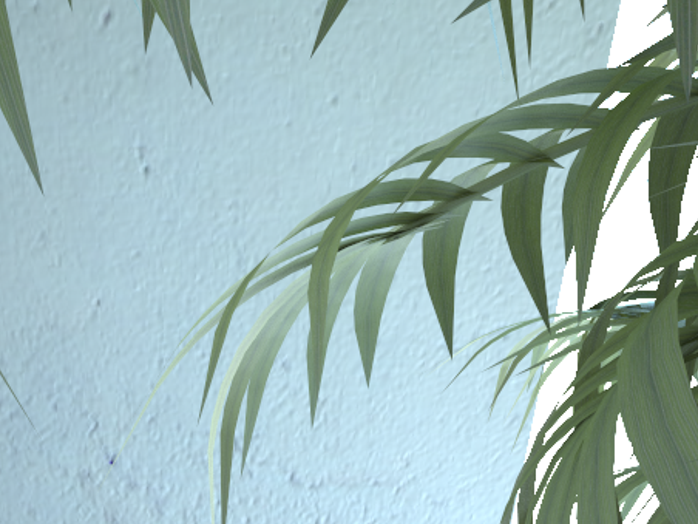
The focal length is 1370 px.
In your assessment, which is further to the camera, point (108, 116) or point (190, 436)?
point (190, 436)

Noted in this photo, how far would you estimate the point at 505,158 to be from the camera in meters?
0.42

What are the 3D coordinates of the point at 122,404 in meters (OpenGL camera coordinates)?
(-0.26, -0.16, -1.54)

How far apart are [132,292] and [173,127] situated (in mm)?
206

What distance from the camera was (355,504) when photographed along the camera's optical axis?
5.44 feet

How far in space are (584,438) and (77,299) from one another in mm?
1257

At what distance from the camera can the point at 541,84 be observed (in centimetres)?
136

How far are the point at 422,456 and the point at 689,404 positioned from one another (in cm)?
143

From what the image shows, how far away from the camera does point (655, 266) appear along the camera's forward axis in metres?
0.29

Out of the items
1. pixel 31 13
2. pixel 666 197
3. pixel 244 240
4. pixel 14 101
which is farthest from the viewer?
pixel 244 240

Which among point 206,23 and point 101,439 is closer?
point 206,23

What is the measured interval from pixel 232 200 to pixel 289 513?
45cm

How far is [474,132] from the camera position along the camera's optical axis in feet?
1.30

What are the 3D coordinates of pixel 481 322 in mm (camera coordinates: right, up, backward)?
(143, -66, -1519)

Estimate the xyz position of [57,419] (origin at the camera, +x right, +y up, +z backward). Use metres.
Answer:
(-0.33, -0.18, -1.54)

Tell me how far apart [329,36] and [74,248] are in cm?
35

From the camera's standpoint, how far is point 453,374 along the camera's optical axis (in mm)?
1558

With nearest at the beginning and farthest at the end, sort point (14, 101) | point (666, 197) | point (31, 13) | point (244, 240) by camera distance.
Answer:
point (14, 101)
point (666, 197)
point (31, 13)
point (244, 240)

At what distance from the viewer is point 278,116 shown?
1.35 metres

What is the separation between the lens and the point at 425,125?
1.37 metres

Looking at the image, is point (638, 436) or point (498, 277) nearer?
point (638, 436)

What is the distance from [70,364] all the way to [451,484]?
0.48 meters

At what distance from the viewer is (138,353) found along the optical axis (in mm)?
1498
